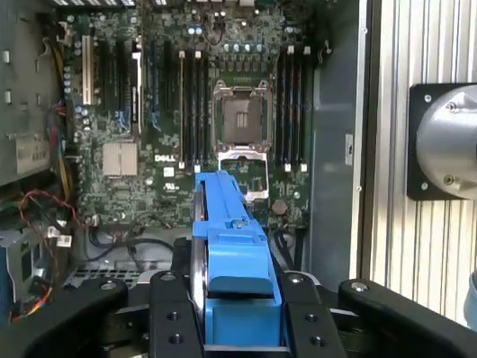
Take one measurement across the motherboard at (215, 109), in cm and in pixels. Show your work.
Actual size ≈ 30.9 cm
Edges: (71, 109), (310, 109)
Apparent size = 310 − 71 = 239 px
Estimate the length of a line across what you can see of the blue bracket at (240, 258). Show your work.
Actual size ≈ 1.8 cm
Edges: (207, 263), (270, 255)
Apparent size = √((270 − 207)² + (263 − 255)²) = 64 px
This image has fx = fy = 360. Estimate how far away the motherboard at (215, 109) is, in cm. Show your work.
Depth = focal length × actual size / apparent size = 360 × 30.9 / 239 = 46.5 cm
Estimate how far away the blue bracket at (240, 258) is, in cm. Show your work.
Depth = focal length × actual size / apparent size = 360 × 1.8 / 64 = 10.1 cm
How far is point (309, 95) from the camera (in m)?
0.47
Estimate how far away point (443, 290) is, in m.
0.51
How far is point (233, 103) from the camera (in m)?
0.46
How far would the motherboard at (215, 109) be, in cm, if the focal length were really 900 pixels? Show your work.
Depth = focal length × actual size / apparent size = 900 × 30.9 / 239 = 116.4 cm
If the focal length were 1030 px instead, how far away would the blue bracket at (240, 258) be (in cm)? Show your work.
Depth = focal length × actual size / apparent size = 1030 × 1.8 / 64 = 29.0 cm
